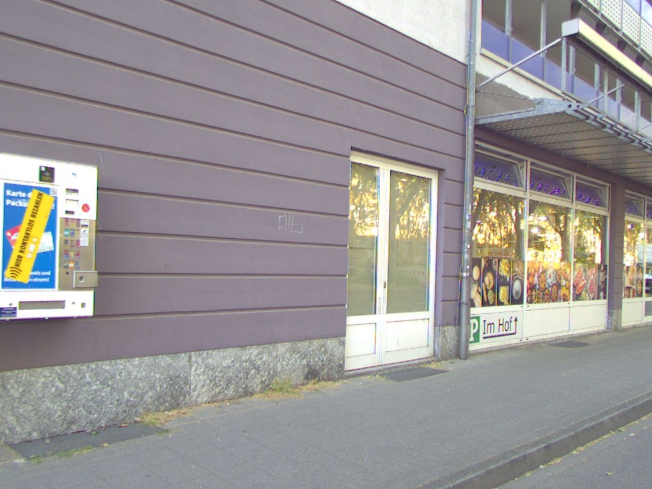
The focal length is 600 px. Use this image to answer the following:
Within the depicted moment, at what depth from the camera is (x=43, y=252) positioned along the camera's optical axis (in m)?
3.83

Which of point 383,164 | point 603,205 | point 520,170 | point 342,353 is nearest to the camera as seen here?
point 342,353

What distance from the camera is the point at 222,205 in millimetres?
5311

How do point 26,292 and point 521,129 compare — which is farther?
point 521,129

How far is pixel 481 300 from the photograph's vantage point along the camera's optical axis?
9.02 meters

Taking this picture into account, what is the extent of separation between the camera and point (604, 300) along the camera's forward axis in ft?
41.7

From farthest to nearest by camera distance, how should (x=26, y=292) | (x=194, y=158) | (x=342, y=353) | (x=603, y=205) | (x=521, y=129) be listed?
(x=603, y=205) > (x=521, y=129) > (x=342, y=353) > (x=194, y=158) > (x=26, y=292)

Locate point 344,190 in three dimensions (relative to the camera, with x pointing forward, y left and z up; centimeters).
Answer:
(650, -19, 56)

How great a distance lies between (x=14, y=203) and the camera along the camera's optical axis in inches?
146

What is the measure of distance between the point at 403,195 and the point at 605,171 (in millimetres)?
6662

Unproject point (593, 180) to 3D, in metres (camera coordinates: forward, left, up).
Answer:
(12.58, -5.34, 1.22)

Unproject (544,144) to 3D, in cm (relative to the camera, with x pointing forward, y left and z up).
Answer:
(1027, -358, 157)

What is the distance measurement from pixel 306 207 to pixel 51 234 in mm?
2791

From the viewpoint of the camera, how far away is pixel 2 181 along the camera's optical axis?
3.66 metres

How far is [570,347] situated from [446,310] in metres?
3.10

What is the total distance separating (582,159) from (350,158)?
6.65 meters

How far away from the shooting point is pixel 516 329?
982cm

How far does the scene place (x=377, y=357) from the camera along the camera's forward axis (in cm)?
716

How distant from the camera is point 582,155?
11.2 metres

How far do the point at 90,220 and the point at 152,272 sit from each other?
839mm

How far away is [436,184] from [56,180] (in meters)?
5.33

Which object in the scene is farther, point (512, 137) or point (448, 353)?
point (512, 137)

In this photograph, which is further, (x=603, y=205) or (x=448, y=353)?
(x=603, y=205)
